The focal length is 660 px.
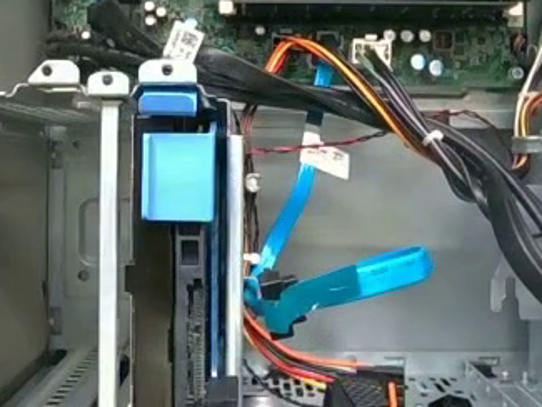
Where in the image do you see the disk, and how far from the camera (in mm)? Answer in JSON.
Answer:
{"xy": [192, 246], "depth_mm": 205}

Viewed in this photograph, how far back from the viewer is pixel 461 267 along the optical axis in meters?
0.363

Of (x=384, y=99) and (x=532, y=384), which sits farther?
(x=532, y=384)

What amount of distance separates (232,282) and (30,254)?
0.482 feet

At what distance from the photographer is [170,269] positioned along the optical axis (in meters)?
0.203

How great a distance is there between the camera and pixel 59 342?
13.82 inches

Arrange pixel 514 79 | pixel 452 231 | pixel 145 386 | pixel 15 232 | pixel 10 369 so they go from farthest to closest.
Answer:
pixel 452 231, pixel 514 79, pixel 15 232, pixel 10 369, pixel 145 386

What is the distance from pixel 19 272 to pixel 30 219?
3.0cm

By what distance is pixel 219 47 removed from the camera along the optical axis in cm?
33.2

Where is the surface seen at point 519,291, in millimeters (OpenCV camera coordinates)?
(111, 39, 303)

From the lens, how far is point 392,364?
35.7 cm

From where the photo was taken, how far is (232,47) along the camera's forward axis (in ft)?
1.089

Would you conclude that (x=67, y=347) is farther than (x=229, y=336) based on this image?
Yes

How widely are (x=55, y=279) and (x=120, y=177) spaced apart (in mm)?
168

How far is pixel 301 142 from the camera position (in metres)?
0.296

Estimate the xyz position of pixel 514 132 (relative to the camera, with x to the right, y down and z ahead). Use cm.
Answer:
(12.7, -3.7, 34.9)

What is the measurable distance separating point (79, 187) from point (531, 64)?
242mm

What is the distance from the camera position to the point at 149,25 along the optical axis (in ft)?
1.060

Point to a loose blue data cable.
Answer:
[342,284]
